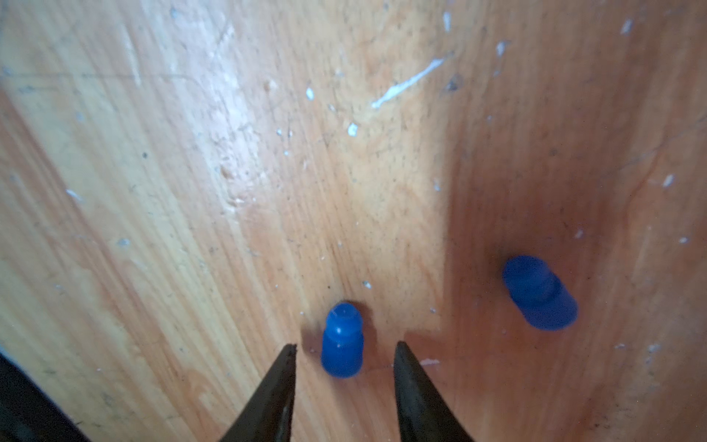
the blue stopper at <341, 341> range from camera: 3 inches.
